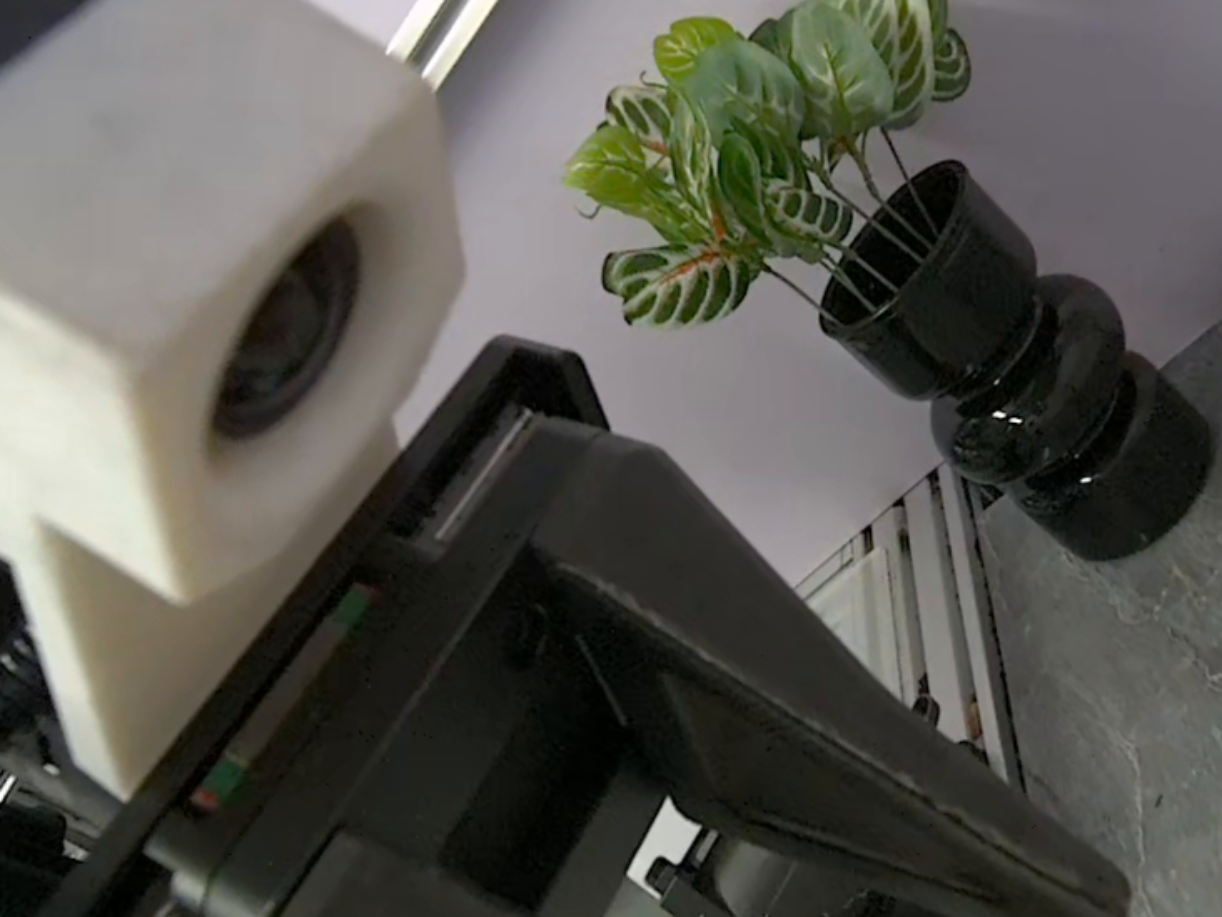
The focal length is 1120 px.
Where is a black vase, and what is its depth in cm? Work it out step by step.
Pixel: (1032, 379)
Endpoints: (869, 219), (1175, 525)
Size in the image = sqrt((1175 - 869)^2 + (525 - 219)^2) = 433 px
True size: about 19.6 cm
Depth = focal length * true size / size in the image = 1120 * 19.6 / 433 = 50.7 cm
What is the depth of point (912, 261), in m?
0.518
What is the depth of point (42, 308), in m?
0.065
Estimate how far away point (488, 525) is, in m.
0.142
